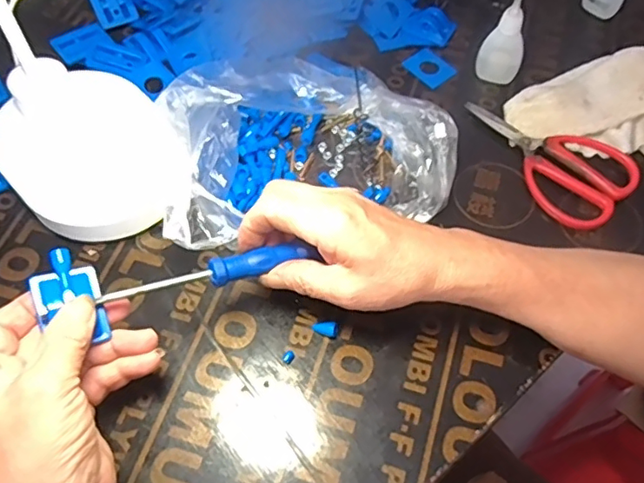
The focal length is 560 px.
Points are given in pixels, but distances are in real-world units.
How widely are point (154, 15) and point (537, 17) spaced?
0.37m

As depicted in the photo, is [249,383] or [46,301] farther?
[249,383]

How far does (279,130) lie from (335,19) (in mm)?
140

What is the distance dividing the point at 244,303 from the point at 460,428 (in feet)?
0.55

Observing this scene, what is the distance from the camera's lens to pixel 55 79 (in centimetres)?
43.8

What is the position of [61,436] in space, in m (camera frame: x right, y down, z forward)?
(-0.121, 0.091, 0.263)

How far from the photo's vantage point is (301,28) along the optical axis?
0.53 m

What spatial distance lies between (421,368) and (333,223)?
0.12m

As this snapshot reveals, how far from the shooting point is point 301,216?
1.074 feet

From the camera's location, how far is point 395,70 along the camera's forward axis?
51.5 cm

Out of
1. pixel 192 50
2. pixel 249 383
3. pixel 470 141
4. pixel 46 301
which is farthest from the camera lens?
pixel 192 50

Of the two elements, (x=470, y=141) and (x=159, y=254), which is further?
(x=470, y=141)

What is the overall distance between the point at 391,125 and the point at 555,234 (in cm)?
15.4

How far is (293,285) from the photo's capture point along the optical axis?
0.35 m

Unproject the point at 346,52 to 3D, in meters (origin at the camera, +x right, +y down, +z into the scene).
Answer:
(0.023, -0.173, 0.531)

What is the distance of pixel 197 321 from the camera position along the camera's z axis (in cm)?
38.5

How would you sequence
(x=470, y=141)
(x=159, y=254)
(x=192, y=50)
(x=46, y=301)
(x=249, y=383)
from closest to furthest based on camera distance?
(x=46, y=301)
(x=249, y=383)
(x=159, y=254)
(x=470, y=141)
(x=192, y=50)

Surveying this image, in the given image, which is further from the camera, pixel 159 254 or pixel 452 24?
pixel 452 24

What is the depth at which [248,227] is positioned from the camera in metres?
0.34

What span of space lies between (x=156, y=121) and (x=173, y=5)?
16.0cm

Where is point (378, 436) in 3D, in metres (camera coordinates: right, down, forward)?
(0.035, 0.122, 0.341)

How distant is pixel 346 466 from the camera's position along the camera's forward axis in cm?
33.2

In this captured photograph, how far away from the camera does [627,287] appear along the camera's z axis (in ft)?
1.10
